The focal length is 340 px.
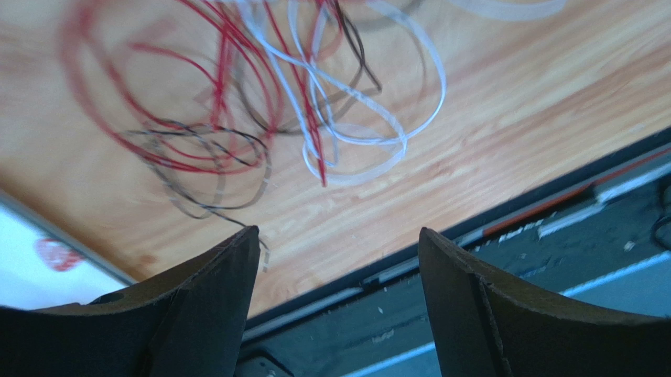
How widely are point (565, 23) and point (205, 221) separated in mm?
296

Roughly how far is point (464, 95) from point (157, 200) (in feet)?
0.80

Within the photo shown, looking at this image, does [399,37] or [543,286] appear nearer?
[399,37]

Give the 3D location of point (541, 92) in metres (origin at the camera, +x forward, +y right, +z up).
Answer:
(0.242, 0.145, 0.071)

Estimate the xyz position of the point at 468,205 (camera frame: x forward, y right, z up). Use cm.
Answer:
(29.5, 11.1, -1.2)

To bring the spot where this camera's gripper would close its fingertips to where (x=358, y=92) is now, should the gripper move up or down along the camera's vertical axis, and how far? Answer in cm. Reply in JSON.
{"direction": "up", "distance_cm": 8.6}

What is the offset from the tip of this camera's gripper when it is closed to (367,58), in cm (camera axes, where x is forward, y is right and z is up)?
(7.0, 1.8, 10.5)

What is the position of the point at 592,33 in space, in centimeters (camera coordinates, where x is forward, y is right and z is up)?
(22.2, 16.7, 10.4)

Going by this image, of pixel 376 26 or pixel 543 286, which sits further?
pixel 543 286

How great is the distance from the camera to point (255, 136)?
0.794ft

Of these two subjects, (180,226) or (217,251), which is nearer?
(217,251)

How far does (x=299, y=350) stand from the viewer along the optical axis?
0.39 meters

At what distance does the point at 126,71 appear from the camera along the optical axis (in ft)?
0.69

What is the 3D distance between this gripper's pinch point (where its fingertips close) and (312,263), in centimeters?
17.6

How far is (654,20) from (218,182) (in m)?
0.32

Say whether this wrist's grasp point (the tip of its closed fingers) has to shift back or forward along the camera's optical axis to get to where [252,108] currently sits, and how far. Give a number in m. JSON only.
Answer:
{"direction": "forward", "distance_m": 0.081}

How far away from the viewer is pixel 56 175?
24.5 centimetres

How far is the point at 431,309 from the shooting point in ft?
0.41

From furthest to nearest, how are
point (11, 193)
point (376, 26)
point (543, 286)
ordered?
point (543, 286)
point (11, 193)
point (376, 26)

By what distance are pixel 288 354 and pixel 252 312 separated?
0.08 meters

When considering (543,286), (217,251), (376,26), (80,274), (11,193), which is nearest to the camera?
(217,251)

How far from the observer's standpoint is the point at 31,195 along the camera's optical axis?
252mm

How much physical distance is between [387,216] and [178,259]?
0.620ft

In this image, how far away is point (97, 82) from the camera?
0.21 metres

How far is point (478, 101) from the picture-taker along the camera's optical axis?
24.2 centimetres

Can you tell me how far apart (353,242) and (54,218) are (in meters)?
0.24

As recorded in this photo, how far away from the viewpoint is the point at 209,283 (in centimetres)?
9.2
